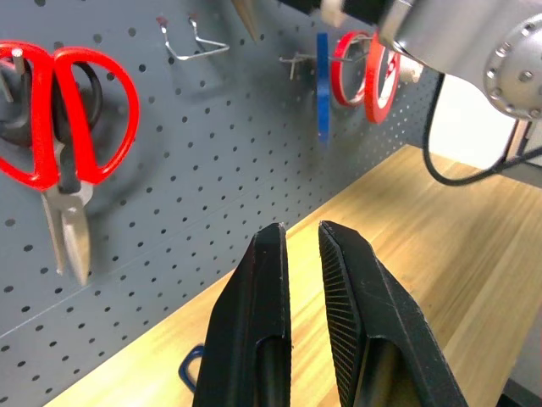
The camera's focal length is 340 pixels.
[request] In terms of distance from the camera, by what margin does pixel 354,88 exceed pixel 156,389? Use m. Digits only.
[reply] 0.118
[request] Taking pixel 259,267 as the closer one, how much farther is pixel 168,156? Use m. Digits only.
[reply] 0.215
[request] So how far away from us is pixel 306,55 in this picture? Use m. Digits only.
[reply] 0.349
[request] 0.03 metres: is pixel 347,361 farther than that from the camera?
[reply] yes
[request] the depth at pixel 533,195? Use m. Digits only.
[reply] 0.513
[request] Say how far pixel 168,156 is from pixel 347,361. Use m. Digits only.
[reply] 0.256
[request] Please determine how far apart pixel 259,267 and pixel 354,88 are. Use m. Digits only.
[reply] 0.406
